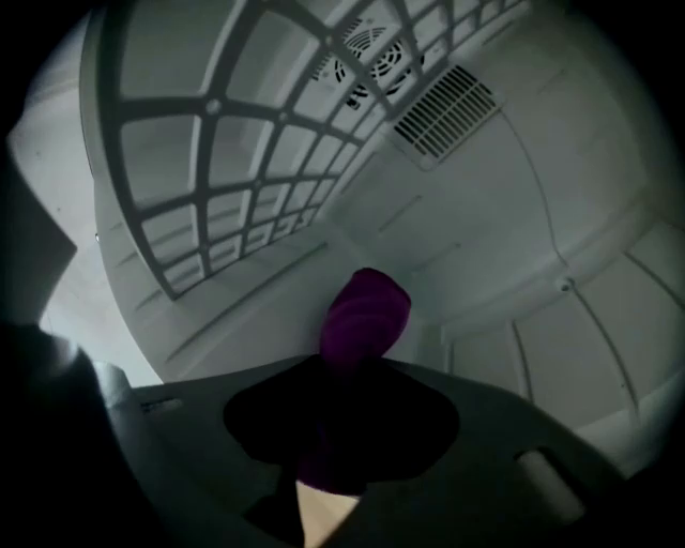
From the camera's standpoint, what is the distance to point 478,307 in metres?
0.142

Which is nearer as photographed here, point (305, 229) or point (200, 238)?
point (200, 238)

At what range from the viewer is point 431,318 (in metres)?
0.183

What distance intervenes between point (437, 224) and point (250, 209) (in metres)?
0.152

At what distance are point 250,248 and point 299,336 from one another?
0.271 ft

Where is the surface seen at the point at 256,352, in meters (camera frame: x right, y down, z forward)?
(-0.057, 0.052, 0.093)

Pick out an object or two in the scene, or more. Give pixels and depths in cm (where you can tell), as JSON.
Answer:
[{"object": "white back wall", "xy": [471, 225], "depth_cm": 12.2}, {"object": "vent grille", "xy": [444, 107]}, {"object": "wire shelf", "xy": [226, 161]}, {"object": "purple cloth", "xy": [367, 316], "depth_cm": 10.6}]

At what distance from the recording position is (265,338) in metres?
0.101

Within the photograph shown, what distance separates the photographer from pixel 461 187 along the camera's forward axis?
0.369ft

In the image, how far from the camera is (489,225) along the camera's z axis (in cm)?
11.4

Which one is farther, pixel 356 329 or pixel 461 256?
pixel 461 256

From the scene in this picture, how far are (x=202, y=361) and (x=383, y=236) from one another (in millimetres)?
184

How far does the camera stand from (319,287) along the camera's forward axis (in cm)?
14.9

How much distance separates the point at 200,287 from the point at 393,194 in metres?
0.177

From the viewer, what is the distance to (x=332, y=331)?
0.344ft

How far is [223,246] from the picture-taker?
11.4cm

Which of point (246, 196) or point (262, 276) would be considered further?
point (262, 276)

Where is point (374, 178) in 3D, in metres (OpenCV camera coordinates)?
(0.030, -0.093, 0.143)
